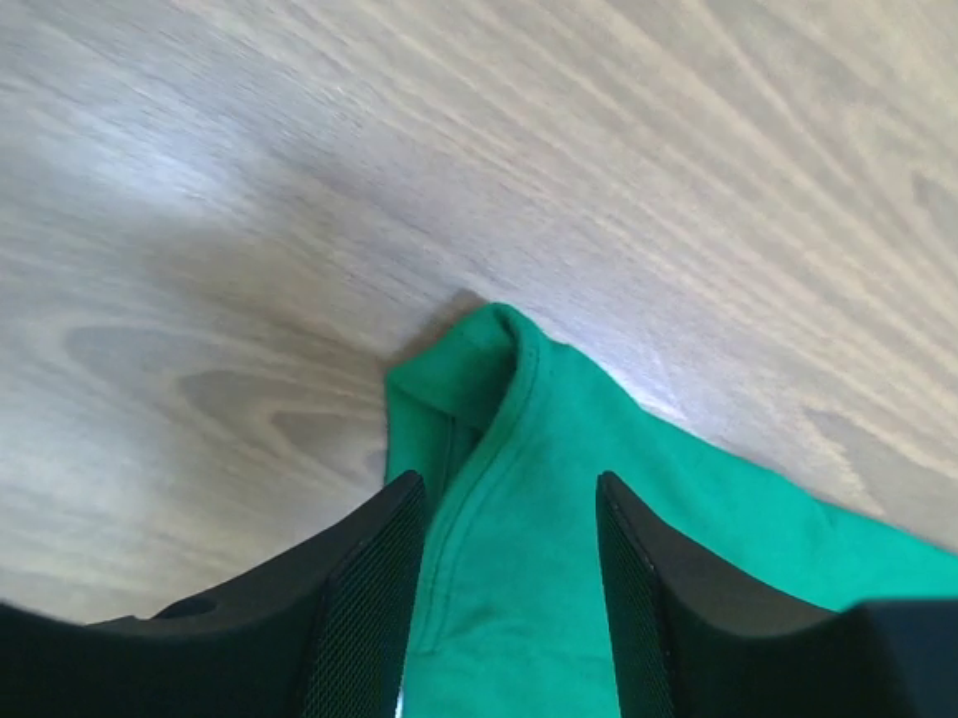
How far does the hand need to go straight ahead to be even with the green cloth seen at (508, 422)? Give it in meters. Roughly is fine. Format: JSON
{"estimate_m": 0.03}

